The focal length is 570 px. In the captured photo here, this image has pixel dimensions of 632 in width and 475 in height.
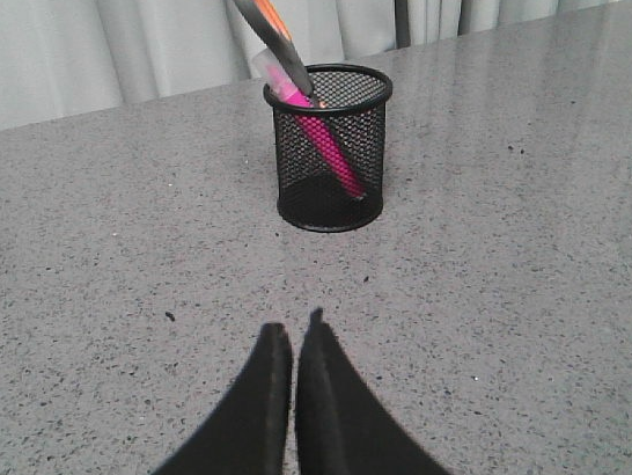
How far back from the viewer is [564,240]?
0.393m

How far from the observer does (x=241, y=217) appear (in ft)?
1.405

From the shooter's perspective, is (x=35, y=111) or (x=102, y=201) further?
(x=35, y=111)

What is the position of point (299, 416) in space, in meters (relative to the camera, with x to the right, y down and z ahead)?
(-0.003, 0.032, 0.104)

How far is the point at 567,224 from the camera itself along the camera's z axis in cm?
40.9

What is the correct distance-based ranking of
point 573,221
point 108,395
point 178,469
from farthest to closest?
1. point 573,221
2. point 108,395
3. point 178,469

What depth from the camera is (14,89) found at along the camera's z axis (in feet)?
1.844

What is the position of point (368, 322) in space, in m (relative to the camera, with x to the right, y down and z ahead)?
(0.030, 0.049, 0.334)

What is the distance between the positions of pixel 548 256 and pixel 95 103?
1.531ft

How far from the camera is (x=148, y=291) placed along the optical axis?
1.185ft

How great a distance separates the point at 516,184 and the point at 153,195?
289 millimetres

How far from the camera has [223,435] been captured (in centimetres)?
7.5

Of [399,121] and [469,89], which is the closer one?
[399,121]

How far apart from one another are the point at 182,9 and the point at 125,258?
323mm

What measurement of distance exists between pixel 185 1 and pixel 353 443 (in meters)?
0.598

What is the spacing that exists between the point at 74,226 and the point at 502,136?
375mm

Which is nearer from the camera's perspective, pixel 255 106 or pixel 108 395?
pixel 108 395

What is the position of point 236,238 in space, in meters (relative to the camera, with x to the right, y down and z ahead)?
(-0.057, 0.000, 0.406)

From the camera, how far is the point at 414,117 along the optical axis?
56.8 centimetres

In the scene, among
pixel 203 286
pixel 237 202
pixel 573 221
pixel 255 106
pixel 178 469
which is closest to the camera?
pixel 178 469

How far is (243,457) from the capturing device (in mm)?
70

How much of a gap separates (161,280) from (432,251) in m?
0.180

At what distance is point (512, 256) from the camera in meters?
0.381
